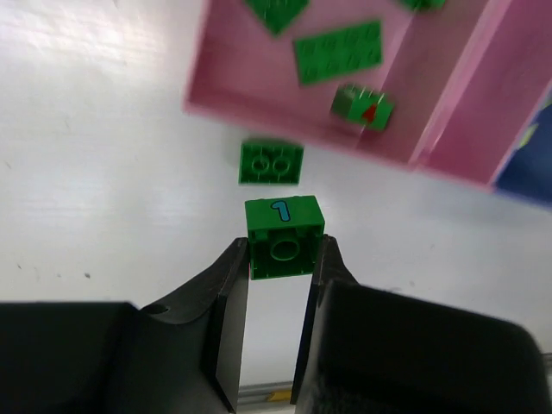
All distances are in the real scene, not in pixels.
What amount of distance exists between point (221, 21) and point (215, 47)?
17 millimetres

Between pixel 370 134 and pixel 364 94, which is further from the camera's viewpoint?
pixel 370 134

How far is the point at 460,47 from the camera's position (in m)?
0.198

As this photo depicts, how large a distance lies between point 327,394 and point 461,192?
35.8 centimetres

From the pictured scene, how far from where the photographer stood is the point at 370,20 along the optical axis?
23.3 centimetres

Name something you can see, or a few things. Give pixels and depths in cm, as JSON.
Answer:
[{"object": "numbered green brick", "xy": [284, 237], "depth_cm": 13.9}]

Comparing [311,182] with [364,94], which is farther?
[311,182]

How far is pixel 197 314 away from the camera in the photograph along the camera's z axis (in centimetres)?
7.3

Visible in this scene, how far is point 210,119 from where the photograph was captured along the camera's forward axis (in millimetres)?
250

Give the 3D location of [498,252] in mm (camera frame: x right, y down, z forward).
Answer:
(260, 49, 391)

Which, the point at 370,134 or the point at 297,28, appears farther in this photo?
the point at 370,134

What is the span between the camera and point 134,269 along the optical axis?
0.959ft

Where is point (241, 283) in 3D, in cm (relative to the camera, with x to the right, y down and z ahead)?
(-1.2, 2.6, 12.1)

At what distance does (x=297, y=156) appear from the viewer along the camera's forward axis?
0.846 feet

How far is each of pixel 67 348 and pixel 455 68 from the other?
231mm

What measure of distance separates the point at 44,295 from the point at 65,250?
0.164 feet

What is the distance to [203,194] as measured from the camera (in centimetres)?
27.5

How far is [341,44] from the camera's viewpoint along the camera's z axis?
234mm
